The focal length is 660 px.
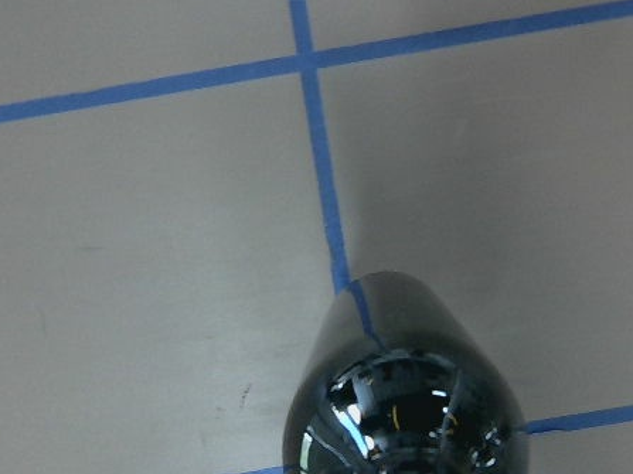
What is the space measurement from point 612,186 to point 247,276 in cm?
22.4

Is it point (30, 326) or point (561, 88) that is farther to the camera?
point (30, 326)

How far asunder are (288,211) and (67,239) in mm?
133

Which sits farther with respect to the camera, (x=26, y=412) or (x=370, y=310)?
(x=26, y=412)

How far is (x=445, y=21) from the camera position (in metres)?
0.381

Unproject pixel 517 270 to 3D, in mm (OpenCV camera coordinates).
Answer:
(121, 20, 385)

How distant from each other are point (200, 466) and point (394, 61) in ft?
0.890

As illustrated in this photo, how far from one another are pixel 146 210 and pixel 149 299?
0.175ft

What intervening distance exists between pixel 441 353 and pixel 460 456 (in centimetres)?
3.2

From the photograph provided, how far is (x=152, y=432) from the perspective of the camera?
40.6cm

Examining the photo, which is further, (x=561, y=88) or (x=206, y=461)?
(x=206, y=461)

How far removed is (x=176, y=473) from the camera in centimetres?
40.6

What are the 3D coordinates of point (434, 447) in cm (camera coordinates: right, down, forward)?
(2.9, 5.3, 16.0)

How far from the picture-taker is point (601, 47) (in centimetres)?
37.5

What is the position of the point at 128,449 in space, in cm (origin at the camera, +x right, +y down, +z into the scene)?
(-11.6, 13.1, 40.8)

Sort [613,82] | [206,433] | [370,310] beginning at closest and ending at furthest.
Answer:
1. [370,310]
2. [613,82]
3. [206,433]

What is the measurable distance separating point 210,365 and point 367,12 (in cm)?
22.9

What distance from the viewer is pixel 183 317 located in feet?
1.315

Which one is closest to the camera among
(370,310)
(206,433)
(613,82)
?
(370,310)

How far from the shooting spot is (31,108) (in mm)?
400

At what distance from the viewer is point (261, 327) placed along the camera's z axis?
15.66 inches

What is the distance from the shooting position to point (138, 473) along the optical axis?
408mm

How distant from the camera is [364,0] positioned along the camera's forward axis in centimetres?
38.3
